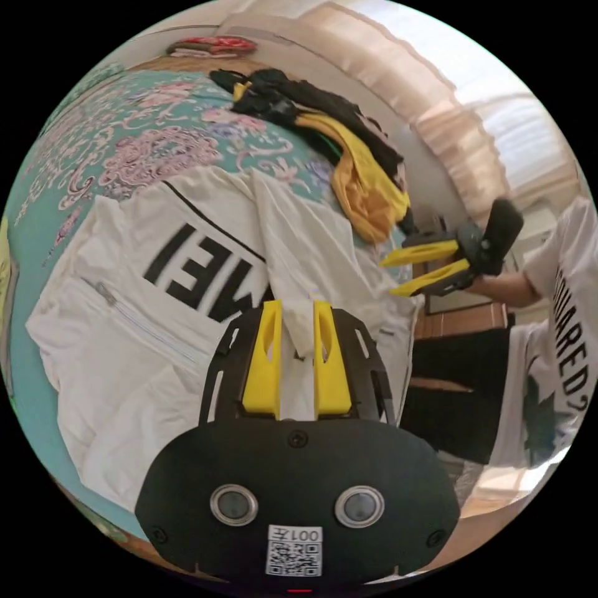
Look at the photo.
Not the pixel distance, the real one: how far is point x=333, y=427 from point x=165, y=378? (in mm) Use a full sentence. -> The 3D distance between point x=333, y=427 and point x=165, y=378 comes to 191 mm.
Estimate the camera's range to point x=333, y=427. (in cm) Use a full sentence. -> Point x=333, y=427 lies at roughly 4.9 cm from the camera.
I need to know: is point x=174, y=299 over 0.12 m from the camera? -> Yes
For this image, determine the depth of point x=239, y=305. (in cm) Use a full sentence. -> Point x=239, y=305 appears at a camera distance of 22.3 cm.
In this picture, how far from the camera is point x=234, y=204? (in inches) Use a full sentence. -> From the viewpoint of this photo, point x=234, y=204 is 9.4 in away.
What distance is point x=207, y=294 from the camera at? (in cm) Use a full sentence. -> Measured from the camera, point x=207, y=294 is 20.3 cm away.
